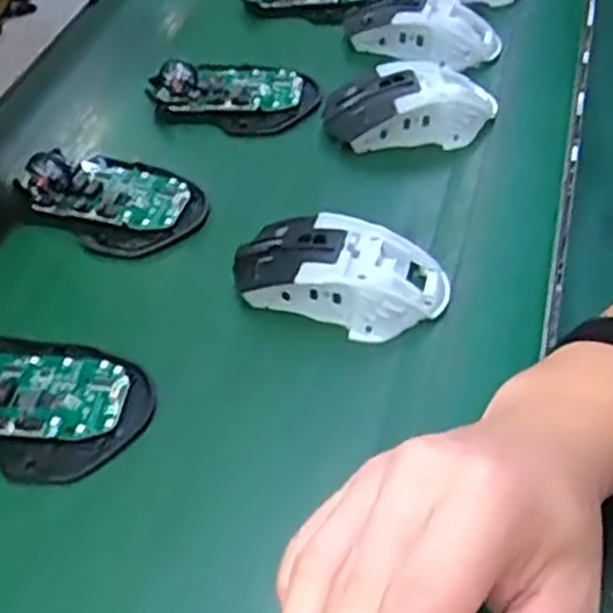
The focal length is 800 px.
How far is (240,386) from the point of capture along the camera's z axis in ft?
1.362

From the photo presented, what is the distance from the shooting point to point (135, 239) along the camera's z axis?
1.571 ft

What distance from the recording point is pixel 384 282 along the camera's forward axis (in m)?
0.415

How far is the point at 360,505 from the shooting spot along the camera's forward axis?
26.2 centimetres

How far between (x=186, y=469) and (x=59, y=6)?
0.436 m

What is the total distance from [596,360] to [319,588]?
155 millimetres

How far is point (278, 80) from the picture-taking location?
1.831 ft

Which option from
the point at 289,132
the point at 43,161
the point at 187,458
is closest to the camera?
the point at 187,458

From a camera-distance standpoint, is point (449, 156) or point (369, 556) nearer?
point (369, 556)

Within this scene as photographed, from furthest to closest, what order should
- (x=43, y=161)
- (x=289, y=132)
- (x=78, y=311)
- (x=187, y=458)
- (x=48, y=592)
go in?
1. (x=289, y=132)
2. (x=43, y=161)
3. (x=78, y=311)
4. (x=187, y=458)
5. (x=48, y=592)

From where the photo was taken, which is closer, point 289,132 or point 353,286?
point 353,286

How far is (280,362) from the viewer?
0.423 metres

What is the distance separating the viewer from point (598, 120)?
540mm

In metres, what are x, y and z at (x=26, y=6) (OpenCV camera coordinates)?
(-0.224, -0.242, 0.647)

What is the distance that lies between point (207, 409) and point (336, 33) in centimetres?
33.4

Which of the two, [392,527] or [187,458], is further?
[187,458]

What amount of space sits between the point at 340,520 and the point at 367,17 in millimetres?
431

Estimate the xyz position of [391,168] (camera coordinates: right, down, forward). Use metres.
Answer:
(0.059, -0.095, 0.545)

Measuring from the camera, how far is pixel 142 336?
17.15 inches

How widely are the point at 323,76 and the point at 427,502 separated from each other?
438 millimetres

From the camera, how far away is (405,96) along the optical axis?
0.502 m

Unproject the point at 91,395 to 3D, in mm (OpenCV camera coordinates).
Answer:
(-105, 43, 407)

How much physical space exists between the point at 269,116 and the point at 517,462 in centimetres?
35.4
